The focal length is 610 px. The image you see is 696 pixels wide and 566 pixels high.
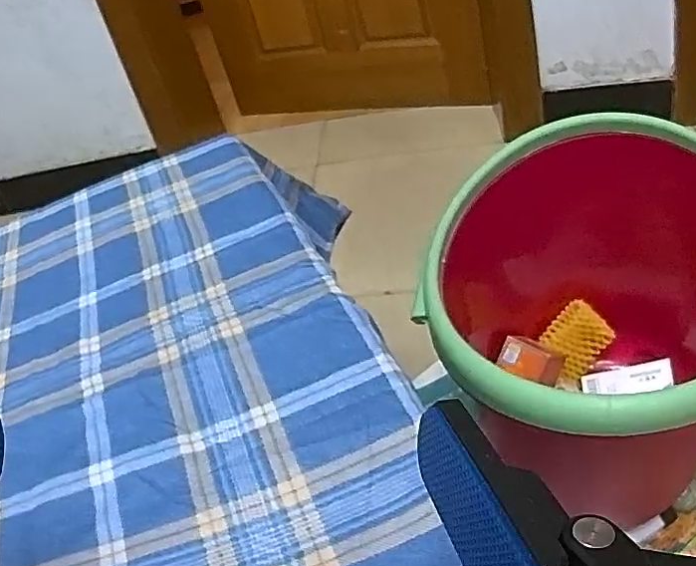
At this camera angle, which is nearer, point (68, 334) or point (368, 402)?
point (368, 402)

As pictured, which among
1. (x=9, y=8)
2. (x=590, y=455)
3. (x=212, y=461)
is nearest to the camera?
(x=212, y=461)

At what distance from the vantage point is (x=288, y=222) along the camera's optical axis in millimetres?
413

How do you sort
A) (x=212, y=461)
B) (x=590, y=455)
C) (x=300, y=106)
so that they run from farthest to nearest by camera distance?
(x=300, y=106) > (x=590, y=455) > (x=212, y=461)

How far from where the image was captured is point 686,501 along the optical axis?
46.3 cm

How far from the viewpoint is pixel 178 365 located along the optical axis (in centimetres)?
32.5

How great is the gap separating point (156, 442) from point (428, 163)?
126.2 centimetres

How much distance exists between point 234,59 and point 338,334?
1.600m

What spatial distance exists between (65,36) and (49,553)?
143.8 cm

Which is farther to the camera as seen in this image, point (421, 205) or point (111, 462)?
point (421, 205)

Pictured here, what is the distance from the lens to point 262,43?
65.89 inches

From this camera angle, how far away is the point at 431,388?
0.607 metres

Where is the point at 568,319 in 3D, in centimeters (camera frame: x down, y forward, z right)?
(3.5, 53.9, 20.3)

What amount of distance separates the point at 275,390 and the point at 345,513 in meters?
0.081

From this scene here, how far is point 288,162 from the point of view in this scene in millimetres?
1603

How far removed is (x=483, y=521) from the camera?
0.093 metres

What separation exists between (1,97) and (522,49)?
1.371m

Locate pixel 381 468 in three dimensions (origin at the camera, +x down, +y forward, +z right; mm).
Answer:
(79, 258, 17)

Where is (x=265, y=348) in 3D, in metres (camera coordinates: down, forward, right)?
(0.035, 0.324, -0.043)

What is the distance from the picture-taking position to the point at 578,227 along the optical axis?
47.8 cm

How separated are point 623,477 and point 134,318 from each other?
0.332 meters

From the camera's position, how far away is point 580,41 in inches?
50.03

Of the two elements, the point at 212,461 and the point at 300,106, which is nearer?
the point at 212,461
